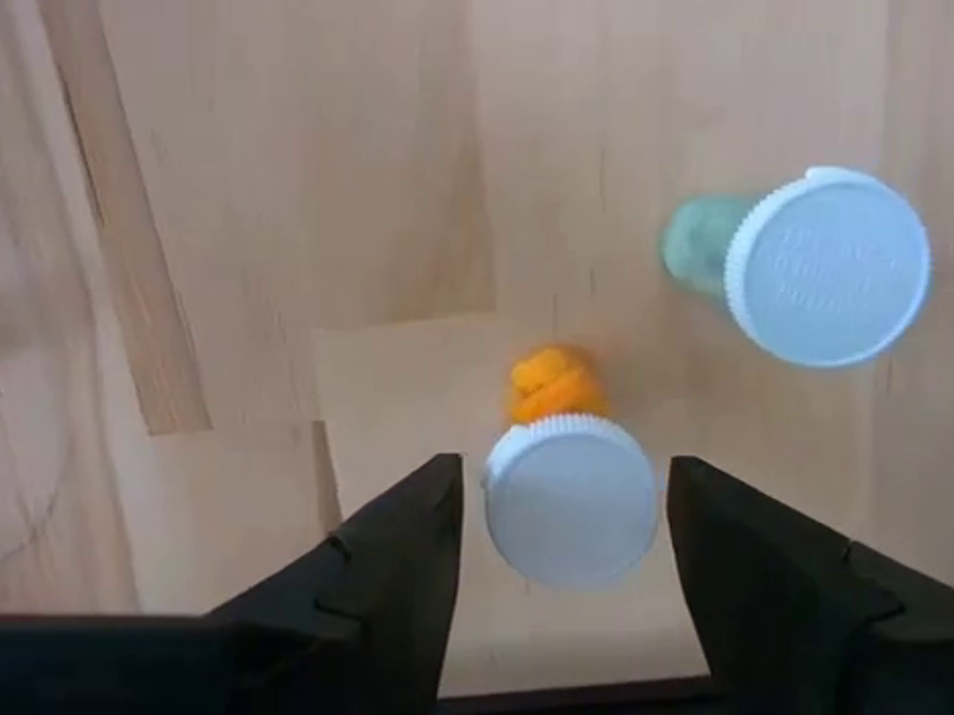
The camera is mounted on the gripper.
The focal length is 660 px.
depth from camera, the teal bottle seen at x=799, y=266 vs the orange bottle seen at x=554, y=389: closer
Looking at the image, the teal bottle seen at x=799, y=266 is positioned relative to the orange bottle seen at x=554, y=389 in this vertical direction: up.
Measured against the orange bottle seen at x=554, y=389, the teal bottle seen at x=799, y=266 falls to the right in the image.
